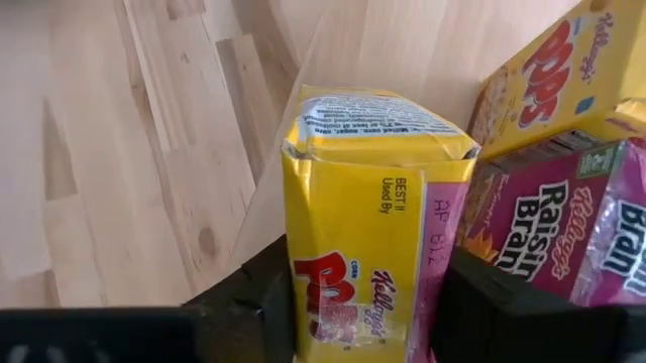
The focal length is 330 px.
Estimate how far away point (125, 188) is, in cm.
35.2
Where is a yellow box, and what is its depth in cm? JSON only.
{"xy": [378, 157], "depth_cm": 6.6}
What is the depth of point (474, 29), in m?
0.251
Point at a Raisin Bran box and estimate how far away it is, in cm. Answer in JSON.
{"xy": [552, 226], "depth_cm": 12.5}
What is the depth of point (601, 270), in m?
0.103
